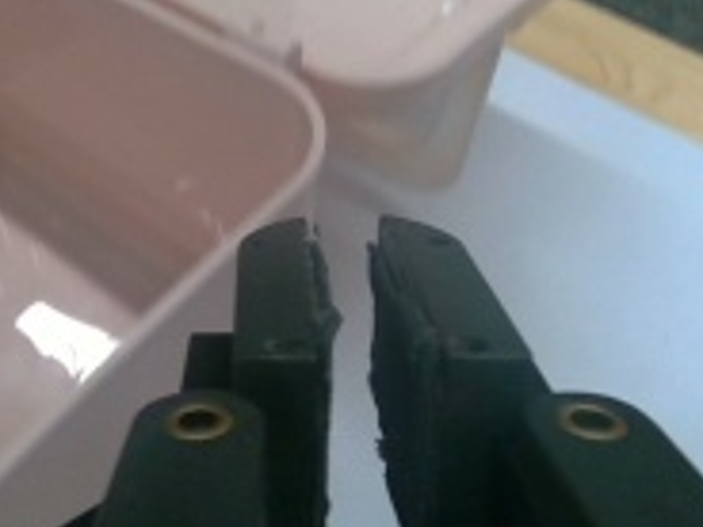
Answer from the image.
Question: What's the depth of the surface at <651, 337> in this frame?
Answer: Approx. 311 millimetres.

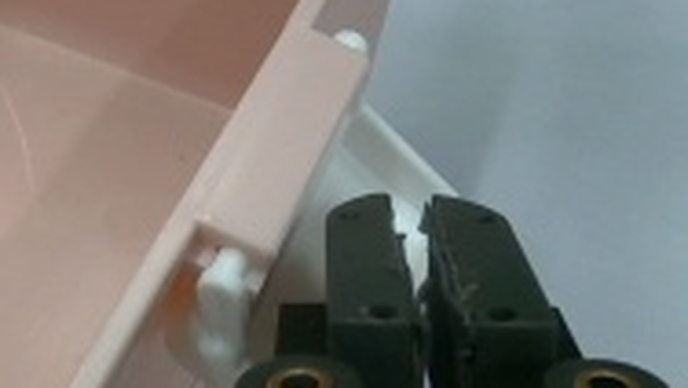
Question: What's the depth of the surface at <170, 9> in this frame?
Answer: Approx. 237 millimetres.

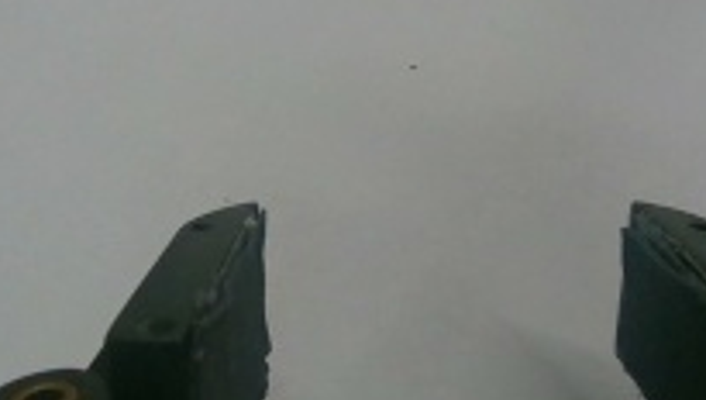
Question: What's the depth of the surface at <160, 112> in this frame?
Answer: Approx. 168 millimetres.

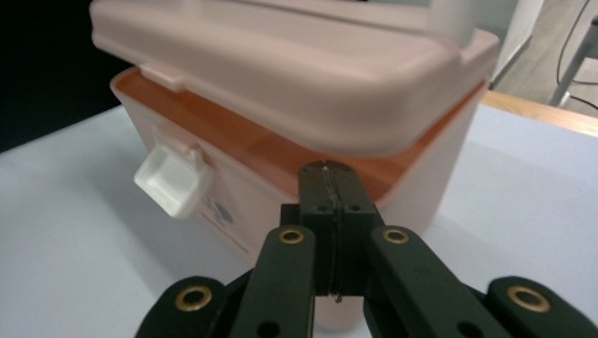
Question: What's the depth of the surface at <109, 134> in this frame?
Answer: Approx. 398 millimetres.

